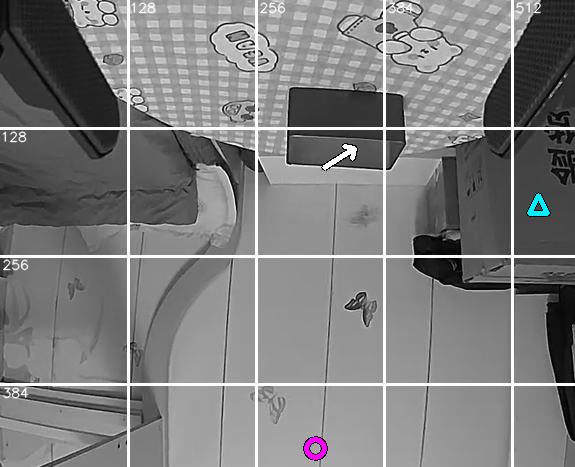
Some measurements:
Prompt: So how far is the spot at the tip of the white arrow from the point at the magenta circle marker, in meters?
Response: 1.37

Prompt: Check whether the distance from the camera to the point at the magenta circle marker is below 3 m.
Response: Yep.

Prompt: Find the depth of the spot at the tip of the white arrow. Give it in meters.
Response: 0.61

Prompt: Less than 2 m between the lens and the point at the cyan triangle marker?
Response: Yep.

